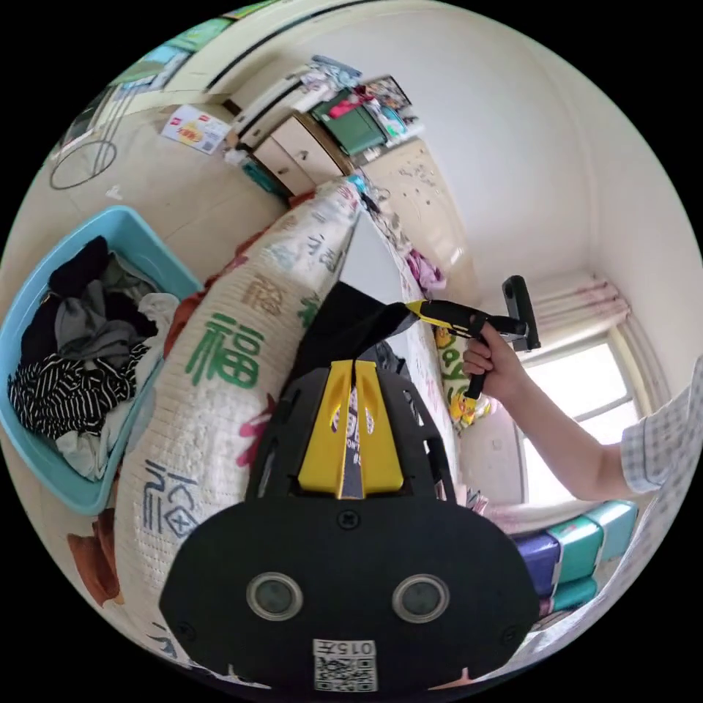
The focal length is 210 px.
viewer distance to the surface at column 220, row 294 - 34.0 centimeters
depth at the surface at column 513, row 244 - 200.3 centimeters
the surface at column 315, row 292 range from camera - 55.7 centimeters
d_depth(the surface at column 223, row 418, the surface at column 181, row 431) - 5.1 centimeters
the surface at column 210, row 485 z distance from camera - 20.5 centimeters
depth reading for the surface at column 434, row 200 - 179.4 centimeters
the surface at column 220, row 294 to the surface at column 315, row 292 dist - 27.2 centimeters
